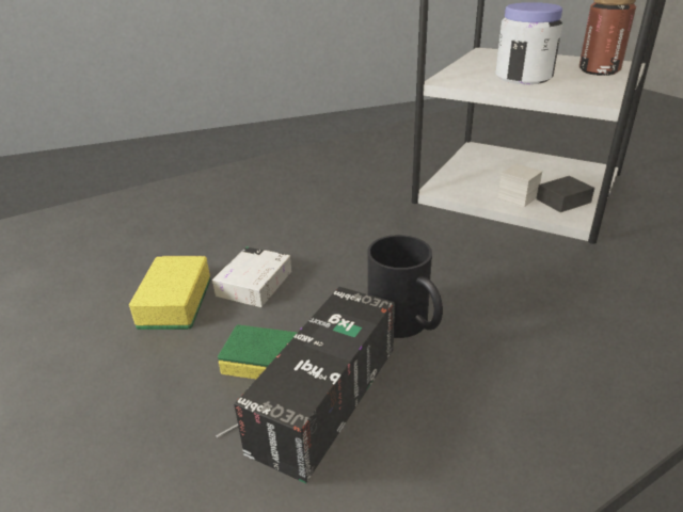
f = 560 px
**Give me the depth of the mug at 404,282. Give it in meters. Format: JSON**
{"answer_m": 0.602}

**i need the depth for the box at 252,276
Give it in meters. Format: JSON**
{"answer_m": 0.712}

**Does the spot at 342,334 lie farther from the camera than the spot at 581,73? Format: JSON**
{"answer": false}

**i need the depth for the spot at 555,111
Give it in meters. Format: JSON**
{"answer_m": 0.745}

**Order the spot at 467,120 and the spot at 641,405 by distance to the camera: which is closest? Format: JSON**
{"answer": "spot at 641,405"}

**Camera-to-spot at 552,229 range? Give it in meters. Format: JSON**
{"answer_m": 0.830}

**The box at 252,276 and the mug at 404,282: distance? Give it in meters. Format: JSON**
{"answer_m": 0.213}

**If you measured straight from the spot at 641,405 to the spot at 555,111 with a ruler, what would you get? Give it in meters. Format: JSON**
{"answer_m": 0.396}

